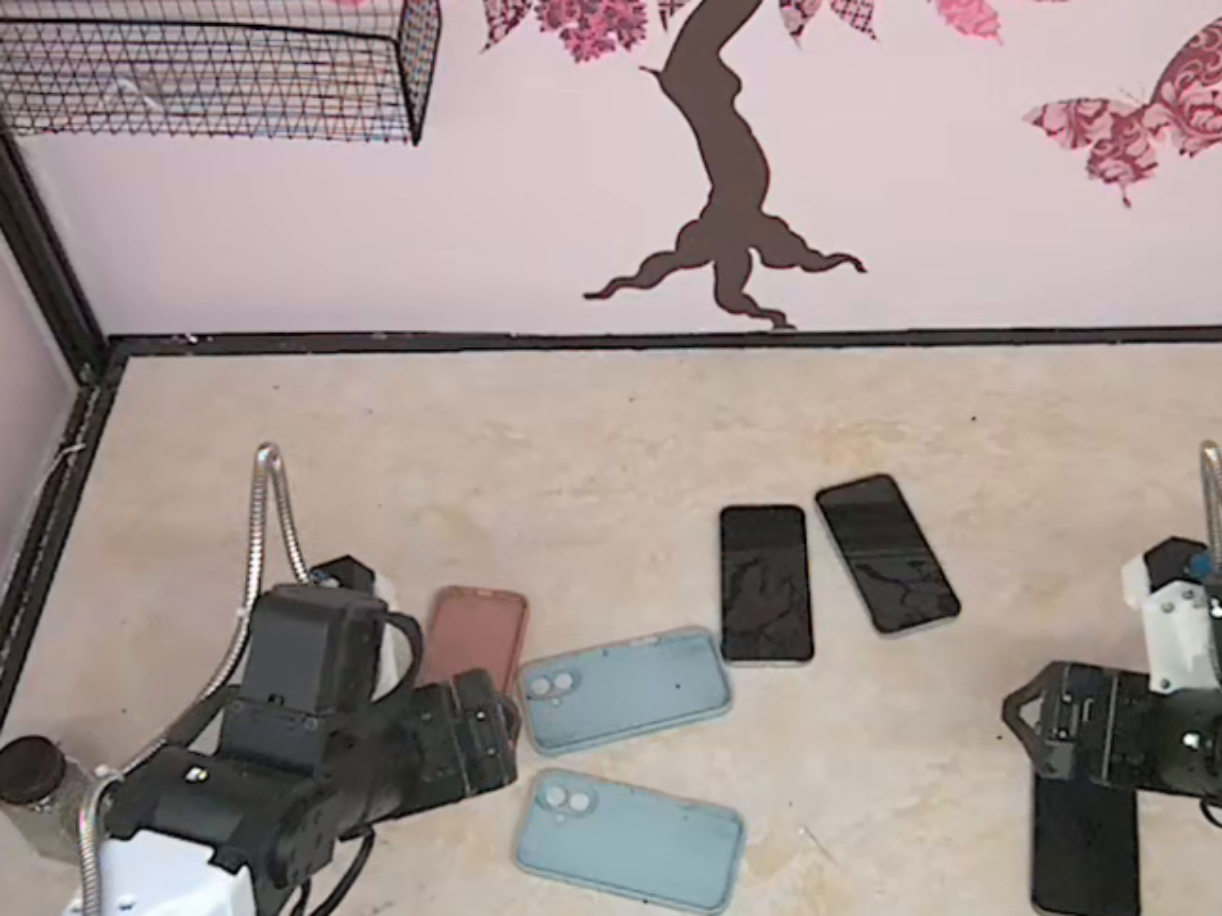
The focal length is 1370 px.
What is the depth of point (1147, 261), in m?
1.245
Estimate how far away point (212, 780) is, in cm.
58.8
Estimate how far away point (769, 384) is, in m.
1.212
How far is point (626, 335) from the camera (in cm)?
126.1
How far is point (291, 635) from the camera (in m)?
0.638
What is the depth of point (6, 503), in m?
1.128
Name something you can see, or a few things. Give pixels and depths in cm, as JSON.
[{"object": "black phone tilted middle", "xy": [881, 541], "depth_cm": 108.3}, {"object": "black phone upright", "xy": [762, 550], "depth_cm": 109.2}]
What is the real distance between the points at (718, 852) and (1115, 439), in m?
0.509
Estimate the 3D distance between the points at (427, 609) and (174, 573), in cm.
20.7
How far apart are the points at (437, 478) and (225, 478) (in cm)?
17.9
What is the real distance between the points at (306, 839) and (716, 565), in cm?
51.9
